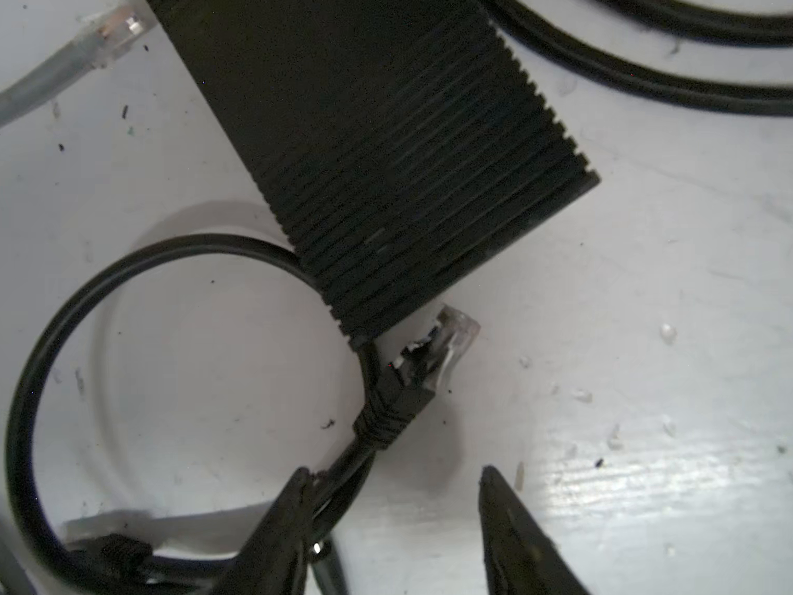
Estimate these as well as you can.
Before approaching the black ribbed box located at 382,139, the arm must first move 0.1 cm left and 7.9 cm up.
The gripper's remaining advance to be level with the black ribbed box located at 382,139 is 2.5 cm.
